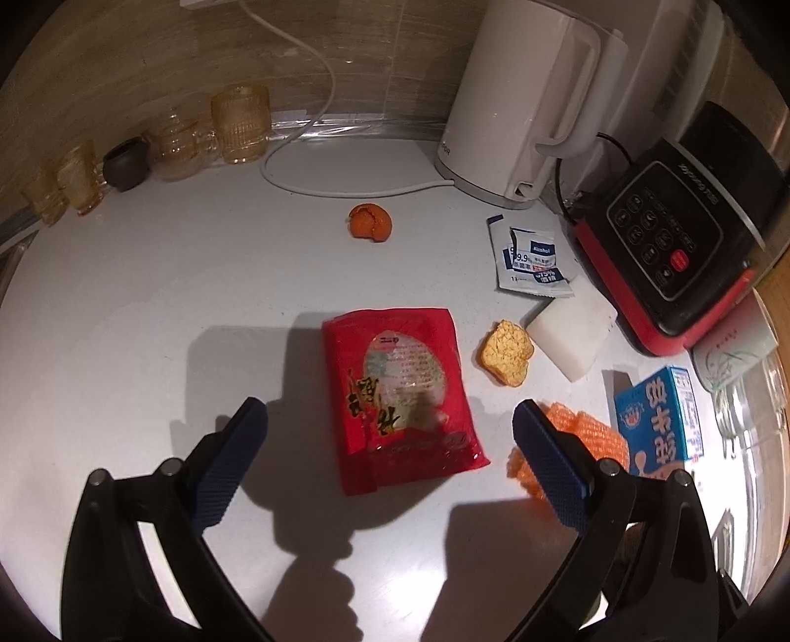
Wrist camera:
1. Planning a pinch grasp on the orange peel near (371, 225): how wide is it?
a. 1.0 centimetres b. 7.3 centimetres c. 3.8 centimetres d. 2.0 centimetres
c
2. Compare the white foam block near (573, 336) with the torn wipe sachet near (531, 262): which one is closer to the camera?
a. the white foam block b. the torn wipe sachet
a
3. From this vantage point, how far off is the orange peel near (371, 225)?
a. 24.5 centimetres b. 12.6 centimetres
a
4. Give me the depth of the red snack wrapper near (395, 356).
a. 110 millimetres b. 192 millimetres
b
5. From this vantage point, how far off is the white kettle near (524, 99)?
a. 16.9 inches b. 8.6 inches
b
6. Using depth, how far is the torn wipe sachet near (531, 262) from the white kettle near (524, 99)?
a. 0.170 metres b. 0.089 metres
a
